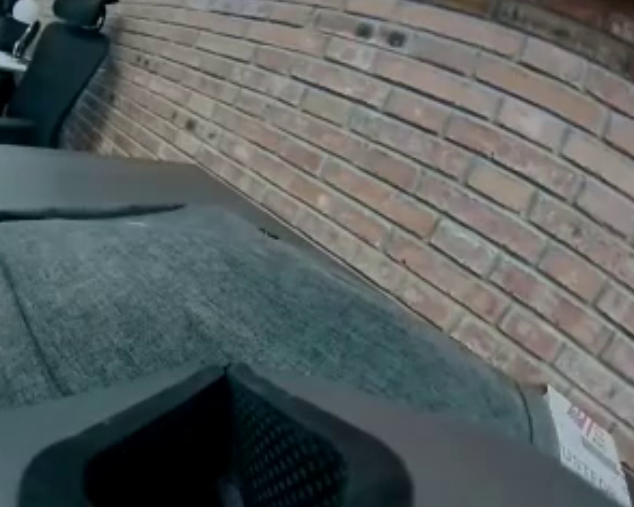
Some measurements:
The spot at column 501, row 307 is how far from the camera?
Approximately 0.555 m.
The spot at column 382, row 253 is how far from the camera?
Approximately 0.636 m.
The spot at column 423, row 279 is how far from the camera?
Approximately 0.609 m.
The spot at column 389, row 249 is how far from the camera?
Approximately 0.629 m.
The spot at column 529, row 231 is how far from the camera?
Approximately 0.522 m.
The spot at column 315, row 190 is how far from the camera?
Approximately 0.680 m.
